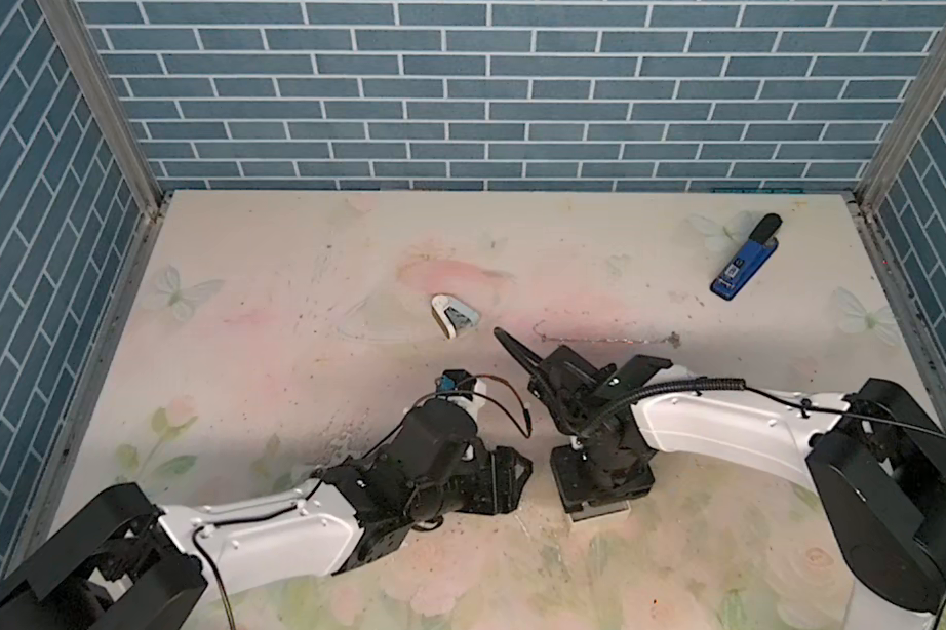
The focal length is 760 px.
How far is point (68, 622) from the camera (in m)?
0.45
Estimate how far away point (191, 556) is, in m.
0.46
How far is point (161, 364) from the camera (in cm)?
104.0
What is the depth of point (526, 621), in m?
0.83
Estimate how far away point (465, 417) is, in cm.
71.7
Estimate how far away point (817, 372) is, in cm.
103.5
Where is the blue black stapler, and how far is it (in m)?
(737, 274), 1.103 m
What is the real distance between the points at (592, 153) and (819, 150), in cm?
36.4
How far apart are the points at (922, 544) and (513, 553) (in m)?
0.49
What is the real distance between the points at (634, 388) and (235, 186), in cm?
84.2
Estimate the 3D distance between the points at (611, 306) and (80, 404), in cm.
76.5
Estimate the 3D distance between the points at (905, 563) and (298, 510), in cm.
42.1
